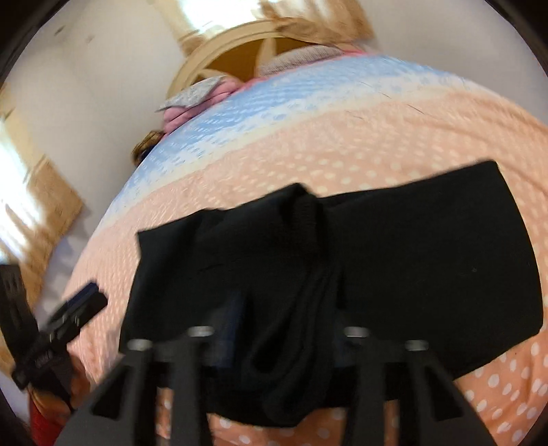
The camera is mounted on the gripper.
> How much more distant from the viewpoint is the spot at 282,82 than the spot at 303,218? Report lengths in mm. A rough figure will do. Tell me briefly.
That's about 591 mm.
> Say the depth of the pants seen at 427,260. Report lengths in mm. A rough figure will do. Tell me briefly.
97 mm or so.
> Give me the range from the camera to the spot at 257,230. Report lengths in mm. A rough figure will do. Tell me briefly.
Estimated at 134 mm.
> Tell me how far into the scene the spot at 351,95 sits, measured from the camera. Report lengths in mm. A rough figure will do. Tell me briefly.
About 340 mm.
> How far is the spot at 167,211 from where the picture was taken? Report lengths in mm. A rough figure will do. Tell me briefly.
The depth is 319 mm.
> Check which of the spot at 374,279 and the spot at 428,154 is farther from the camera. Tell me briefly.
The spot at 428,154, by depth.
